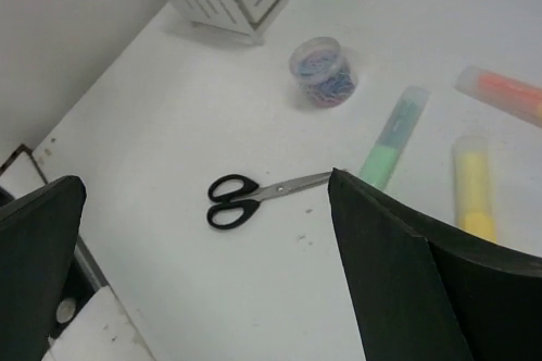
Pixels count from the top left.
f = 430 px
**Is the scissors located at 229,200 positioned less than 7 inches from the arm's fingertips? Return a boolean.**
False

**The yellow marker located at 473,181 — how far ahead of the fingertips along the approach axis? Roughly is fine.**
Estimated 4 inches.

**Which one's nearer to the gripper jaws — the orange marker located at 502,91 or the green marker located at 376,172?**
The green marker, it's closer.

**Check: the yellow marker located at 473,181 lies to the left of the end effector? Return a boolean.**
False

